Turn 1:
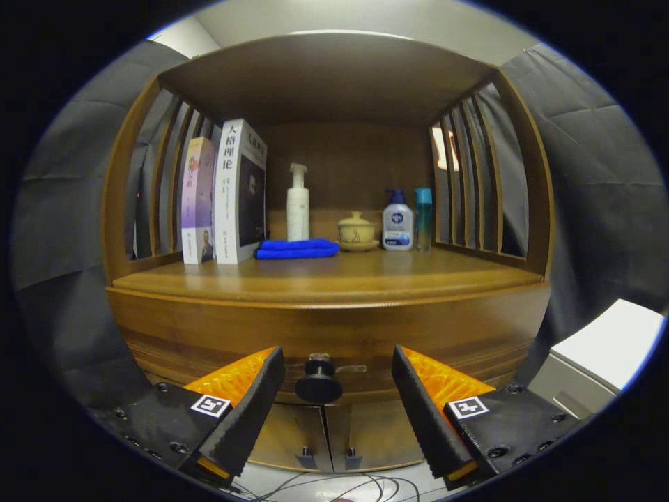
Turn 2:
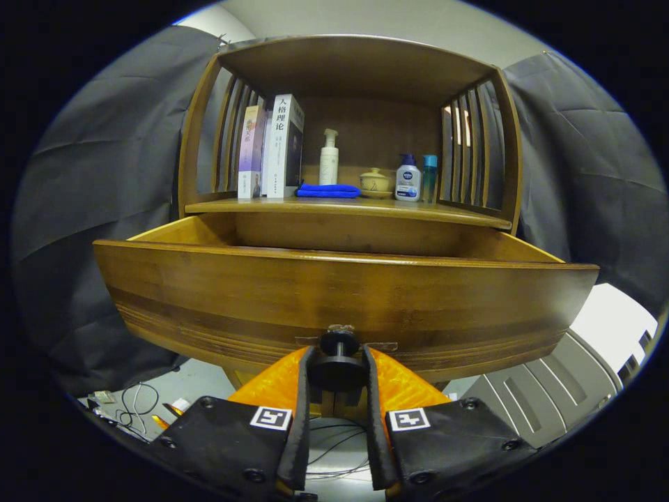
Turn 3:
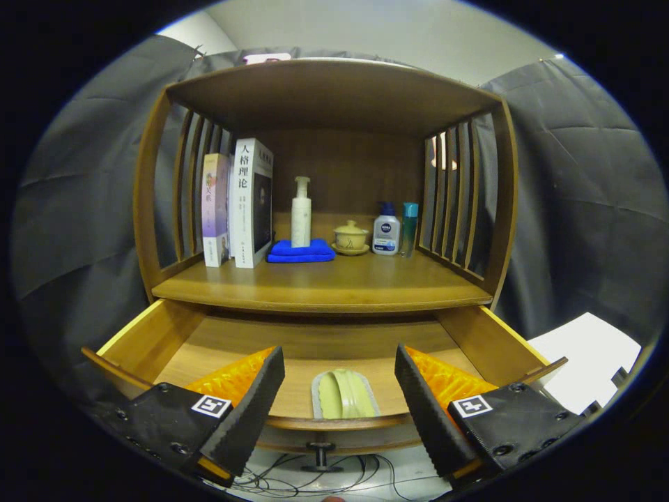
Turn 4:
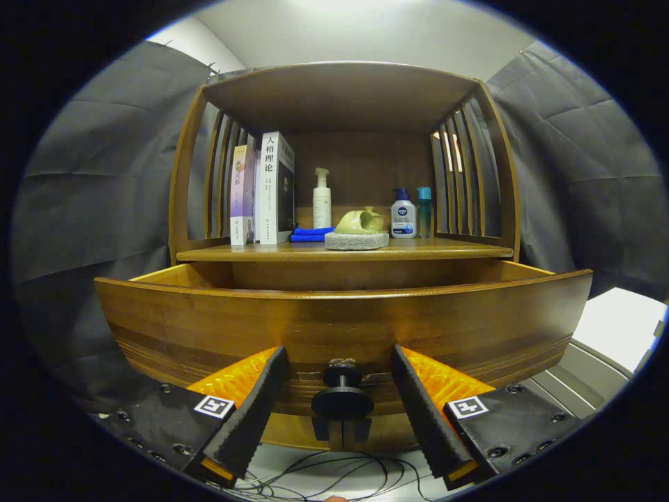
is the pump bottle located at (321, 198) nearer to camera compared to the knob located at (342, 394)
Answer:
no
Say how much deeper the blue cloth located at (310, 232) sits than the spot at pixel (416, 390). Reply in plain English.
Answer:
Along the optical axis, the blue cloth located at (310, 232) lies beyond the spot at pixel (416, 390) by 39.2 cm.
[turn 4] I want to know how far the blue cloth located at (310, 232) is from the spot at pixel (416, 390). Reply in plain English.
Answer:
The blue cloth located at (310, 232) and the spot at pixel (416, 390) are 42.0 cm apart.
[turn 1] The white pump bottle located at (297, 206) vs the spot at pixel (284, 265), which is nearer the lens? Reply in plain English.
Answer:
For the white pump bottle located at (297, 206) versus the spot at pixel (284, 265), closer to the camera is the spot at pixel (284, 265).
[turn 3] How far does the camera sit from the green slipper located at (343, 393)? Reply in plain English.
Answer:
The picture puts the green slipper located at (343, 393) at a depth of 21.1 cm.
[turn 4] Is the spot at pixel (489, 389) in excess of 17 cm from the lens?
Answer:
no
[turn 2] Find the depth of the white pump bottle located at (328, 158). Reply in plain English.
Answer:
The distance from the camera to the white pump bottle located at (328, 158) is 50.4 cm.
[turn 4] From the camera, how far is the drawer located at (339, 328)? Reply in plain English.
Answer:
The camera sees the drawer located at (339, 328) at a depth of 13.7 cm.
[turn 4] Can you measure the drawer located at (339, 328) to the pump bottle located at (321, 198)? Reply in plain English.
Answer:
The distance of the drawer located at (339, 328) from the pump bottle located at (321, 198) is about 44.1 cm.
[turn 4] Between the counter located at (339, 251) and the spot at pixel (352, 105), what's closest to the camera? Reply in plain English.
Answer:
Checking the counter located at (339, 251) against the spot at pixel (352, 105), the one with less depth is the counter located at (339, 251).
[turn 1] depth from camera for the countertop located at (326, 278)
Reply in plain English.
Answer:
The depth of the countertop located at (326, 278) is 22.9 cm.
